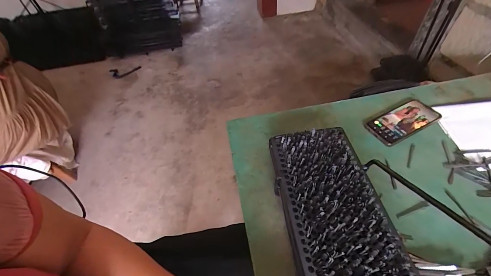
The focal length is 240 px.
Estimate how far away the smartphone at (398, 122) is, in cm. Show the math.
Opposite edges: (374, 136), (431, 107)
Real span across the view ≈ 14.5 cm
Apparent span = √((431 - 374)² + (136 - 107)²) = 64 px
Depth = focal length × real span / apparent span = 240 × 14.5 / 64 = 54.4 cm
